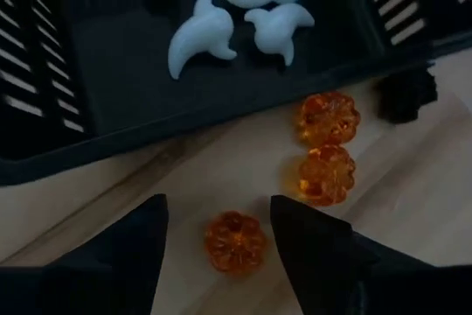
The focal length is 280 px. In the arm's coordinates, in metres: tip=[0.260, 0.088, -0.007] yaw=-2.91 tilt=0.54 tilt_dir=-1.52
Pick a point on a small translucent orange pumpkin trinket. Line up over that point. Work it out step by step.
Small translucent orange pumpkin trinket: at (235, 237)
Going straight down, the gripper lands at: (224, 209)
Error right in the image ≈ 0.004 m
Error up in the image ≈ -0.010 m
Image right, in the arm's axes = (cos(yaw), sin(yaw)) = (cos(-2.91), sin(-2.91)) = (-0.973, -0.230)
Image up, in the arm's axes = (-sin(yaw), cos(yaw)) = (0.230, -0.973)
Move = error right · image right + error up · image up = 0.004 · (-0.973, -0.230) + (-0.010) · (0.230, -0.973) = (-0.006, 0.009) m
New position = tip + move = (0.260, 0.088) + (-0.006, 0.009) = (0.254, 0.097) m
Length of the move = √((-0.006)² + 0.009²) = 0.011 m
Lined up before moving (within 0.02 m)? 0.011 < 0.02, so yes
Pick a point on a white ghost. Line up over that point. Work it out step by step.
White ghost: at (202, 35)
Going straight down, the gripper lands at: (224, 209)
Error right in the image ≈ -0.010 m
Error up in the image ≈ 0.063 m
Image right, in the arm's axes = (cos(yaw), sin(yaw)) = (cos(-2.91), sin(-2.91)) = (-0.973, -0.230)
Image up, in the arm's axes = (-sin(yaw), cos(yaw)) = (0.230, -0.973)
Move = error right · image right + error up · image up = -0.010 · (-0.973, -0.230) + 0.063 · (0.230, -0.973) = (0.024, -0.059) m
New position = tip + move = (0.260, 0.088) + (0.024, -0.059) = (0.284, 0.029) m
Length of the move = √(0.024² + (-0.059)²) = 0.064 m
Lined up before moving (within 0.02 m)? 0.064 ≥ 0.02, so no
